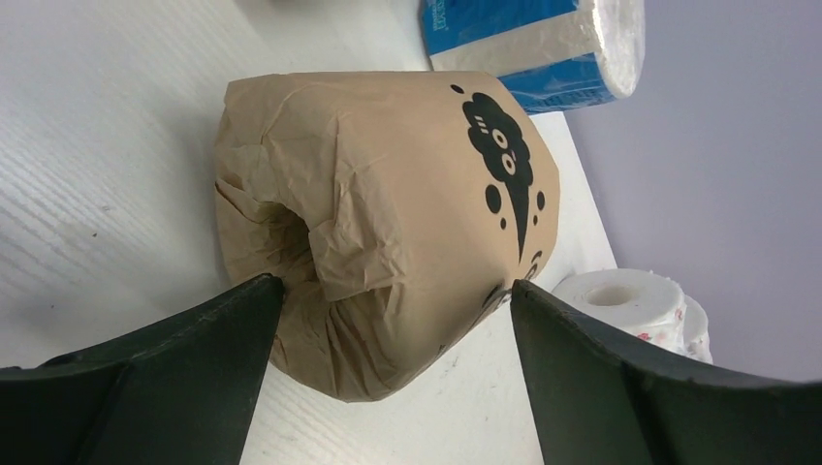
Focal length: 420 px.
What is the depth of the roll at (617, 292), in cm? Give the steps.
True size ≈ 10.3 cm
Endpoints: (578, 275), (684, 322)
Apparent size = √((684 - 578)² + (322 - 275)²) = 116 px
Depth = focal length × true size / apparent size = 420 × 10.3 / 116 = 37.3 cm
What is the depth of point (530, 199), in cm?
15.6
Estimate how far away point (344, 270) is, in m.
0.111
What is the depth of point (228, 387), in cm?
10.7
